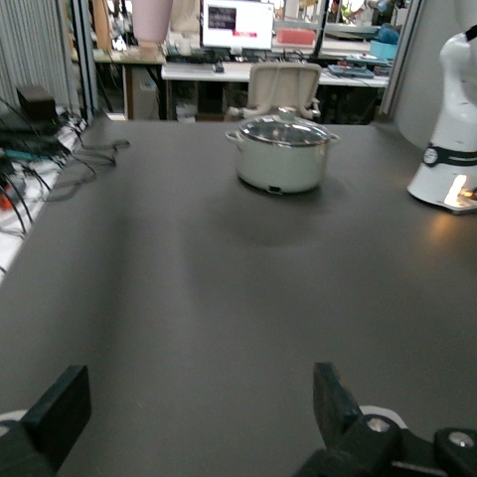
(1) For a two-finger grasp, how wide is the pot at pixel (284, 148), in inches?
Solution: 10.1in.
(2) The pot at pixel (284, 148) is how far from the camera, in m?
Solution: 0.913m.
